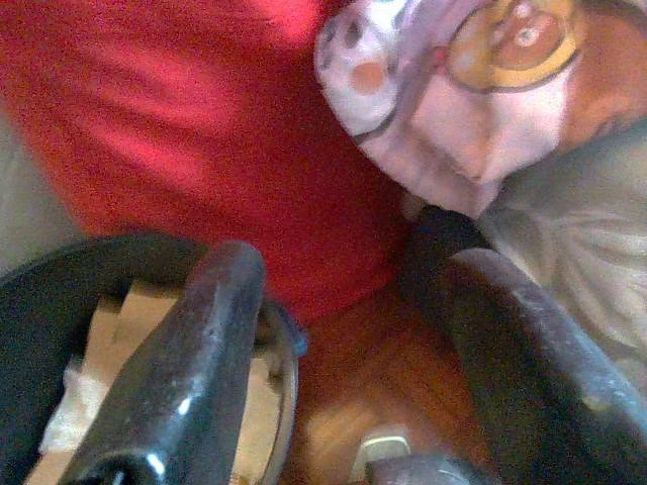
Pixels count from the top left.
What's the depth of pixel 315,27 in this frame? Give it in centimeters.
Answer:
30.5 cm
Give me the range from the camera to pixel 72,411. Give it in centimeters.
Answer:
39.5 cm
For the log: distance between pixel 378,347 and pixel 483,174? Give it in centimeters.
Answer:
36.0 cm
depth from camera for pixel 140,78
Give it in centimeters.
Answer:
26.1 cm
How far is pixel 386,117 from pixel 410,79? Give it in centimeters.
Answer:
3.4 cm
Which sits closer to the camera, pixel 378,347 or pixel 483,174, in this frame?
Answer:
pixel 483,174
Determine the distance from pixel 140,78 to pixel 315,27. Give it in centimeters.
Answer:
13.4 cm
